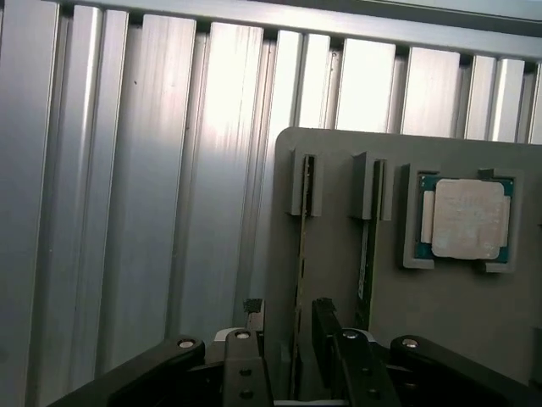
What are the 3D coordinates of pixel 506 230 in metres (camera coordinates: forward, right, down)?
(0.182, 0.131, 0.012)

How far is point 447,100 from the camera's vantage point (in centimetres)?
20.0

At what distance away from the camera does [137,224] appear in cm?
19.7

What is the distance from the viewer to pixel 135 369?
8.5 cm

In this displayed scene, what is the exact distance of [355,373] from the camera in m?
0.083

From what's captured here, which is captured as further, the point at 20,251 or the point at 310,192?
the point at 20,251

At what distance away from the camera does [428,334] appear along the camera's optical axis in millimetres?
194

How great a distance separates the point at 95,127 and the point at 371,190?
16.2 centimetres

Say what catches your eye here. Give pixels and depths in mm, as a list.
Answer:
- grey slotted plastic holder [334, 255]: 192 mm

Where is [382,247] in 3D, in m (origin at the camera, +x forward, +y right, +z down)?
(0.192, 0.065, 0.023)

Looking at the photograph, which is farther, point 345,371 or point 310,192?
point 310,192

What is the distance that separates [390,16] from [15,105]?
22.9cm

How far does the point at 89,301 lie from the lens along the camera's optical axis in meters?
0.197

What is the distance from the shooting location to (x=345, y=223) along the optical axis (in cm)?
19.1

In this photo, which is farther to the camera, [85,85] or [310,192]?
[85,85]

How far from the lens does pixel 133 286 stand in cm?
19.8

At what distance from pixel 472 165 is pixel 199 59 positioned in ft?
0.566

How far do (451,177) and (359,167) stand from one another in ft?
0.186
